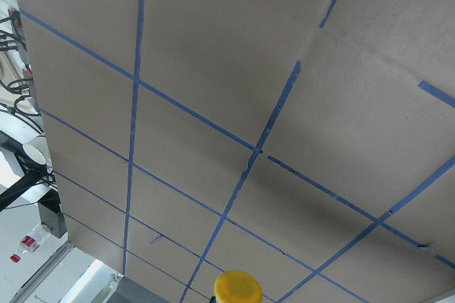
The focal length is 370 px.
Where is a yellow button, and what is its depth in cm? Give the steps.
Location: (238, 291)
Opposite edges: (215, 292), (261, 292)
Size in pixels = 261 - 215 = 46 px
Physical size ≈ 4.7 cm
Distance from the camera = focal length × physical size / size in pixels = 370 × 4.7 / 46 = 37.8 cm
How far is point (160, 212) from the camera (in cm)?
91.8
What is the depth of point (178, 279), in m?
1.188
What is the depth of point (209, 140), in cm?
65.8
